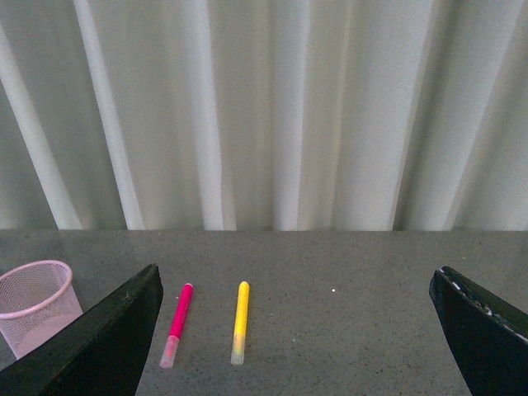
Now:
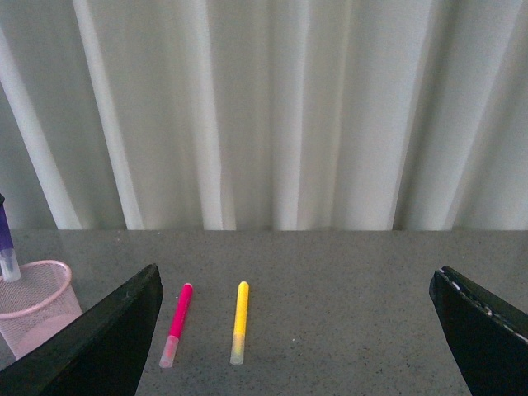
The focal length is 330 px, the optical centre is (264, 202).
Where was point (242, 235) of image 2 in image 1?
[243, 235]
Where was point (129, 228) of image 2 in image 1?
[129, 228]
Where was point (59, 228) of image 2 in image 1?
[60, 228]
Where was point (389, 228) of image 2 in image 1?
[390, 229]
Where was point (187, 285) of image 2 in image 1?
[188, 285]
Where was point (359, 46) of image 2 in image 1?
[359, 47]
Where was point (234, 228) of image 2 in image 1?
[235, 228]
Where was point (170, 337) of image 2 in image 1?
[170, 337]
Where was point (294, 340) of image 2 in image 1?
[294, 340]
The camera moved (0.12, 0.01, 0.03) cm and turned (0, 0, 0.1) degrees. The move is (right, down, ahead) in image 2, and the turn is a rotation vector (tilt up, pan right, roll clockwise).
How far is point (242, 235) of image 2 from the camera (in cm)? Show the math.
In image 1: (243, 235)
Lens distortion: small
Corrected for the turn = (243, 235) rotated by (0, 0, -0.1) degrees = (243, 235)
Parallax in x = 243 - 242 = 1 px, too small to triangulate
Depth by eye: about 63.9 cm
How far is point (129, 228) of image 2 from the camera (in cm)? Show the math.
In image 1: (129, 228)
Lens distortion: small
Corrected for the turn = (129, 228) rotated by (0, 0, -0.1) degrees = (129, 228)
Parallax in x = 129 - 129 = 0 px, too small to triangulate
Depth by eye: about 66.3 cm
